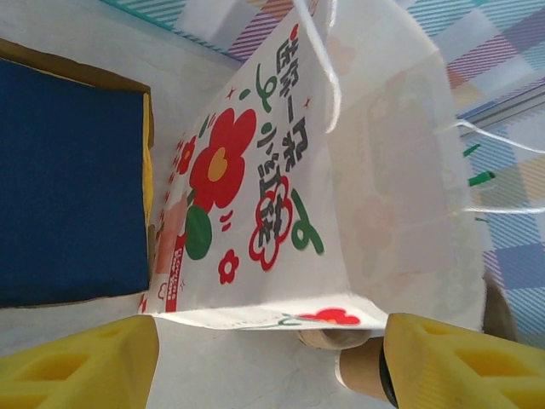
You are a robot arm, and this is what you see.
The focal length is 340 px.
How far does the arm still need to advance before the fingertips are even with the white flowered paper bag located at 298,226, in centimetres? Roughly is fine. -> About 7 cm.
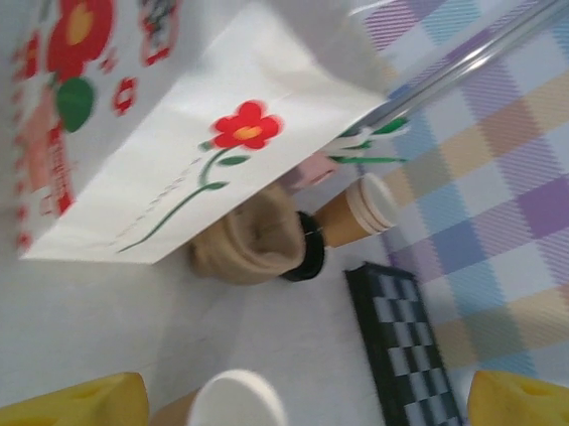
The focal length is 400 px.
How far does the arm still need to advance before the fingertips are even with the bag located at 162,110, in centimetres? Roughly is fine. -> About 13 cm.
